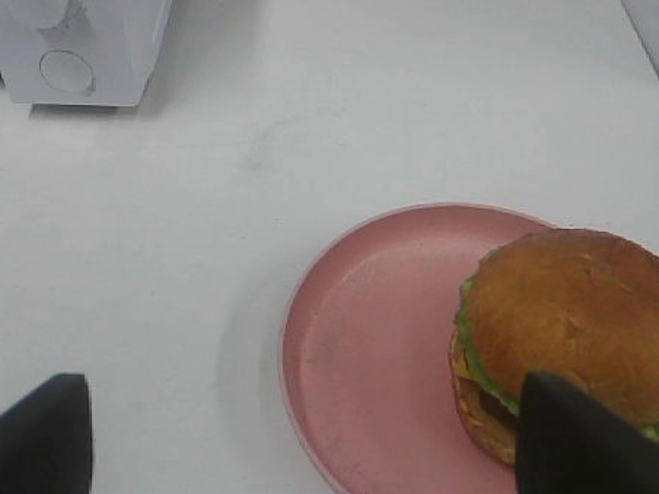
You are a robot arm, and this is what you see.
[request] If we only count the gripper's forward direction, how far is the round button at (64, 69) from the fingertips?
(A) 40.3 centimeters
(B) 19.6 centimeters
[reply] A
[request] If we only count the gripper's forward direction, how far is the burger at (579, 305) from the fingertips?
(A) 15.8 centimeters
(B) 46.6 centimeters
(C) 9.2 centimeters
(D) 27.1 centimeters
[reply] A
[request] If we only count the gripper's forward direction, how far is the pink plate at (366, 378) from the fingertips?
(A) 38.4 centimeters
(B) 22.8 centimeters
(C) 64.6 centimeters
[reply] B
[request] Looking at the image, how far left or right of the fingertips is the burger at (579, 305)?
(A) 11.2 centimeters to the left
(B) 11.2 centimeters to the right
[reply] B
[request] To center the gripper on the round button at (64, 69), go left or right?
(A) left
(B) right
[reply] A
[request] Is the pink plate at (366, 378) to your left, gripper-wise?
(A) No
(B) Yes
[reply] A
